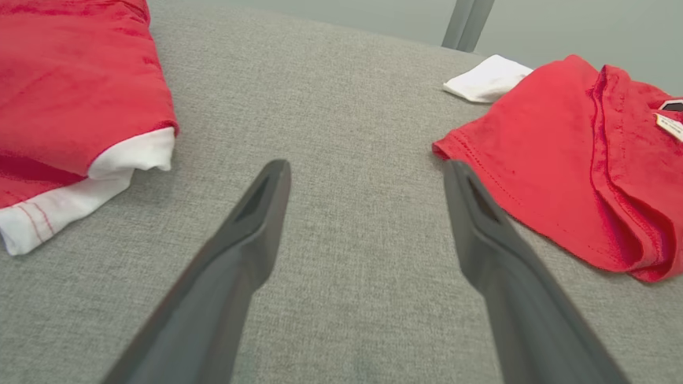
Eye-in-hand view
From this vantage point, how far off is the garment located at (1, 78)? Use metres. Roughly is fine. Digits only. 0.18
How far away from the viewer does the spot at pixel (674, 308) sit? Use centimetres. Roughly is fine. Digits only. 20
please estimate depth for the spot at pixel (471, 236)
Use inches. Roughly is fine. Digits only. 3
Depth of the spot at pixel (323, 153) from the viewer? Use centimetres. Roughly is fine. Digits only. 24
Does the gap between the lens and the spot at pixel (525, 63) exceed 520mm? yes
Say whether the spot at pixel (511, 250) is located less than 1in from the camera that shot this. no
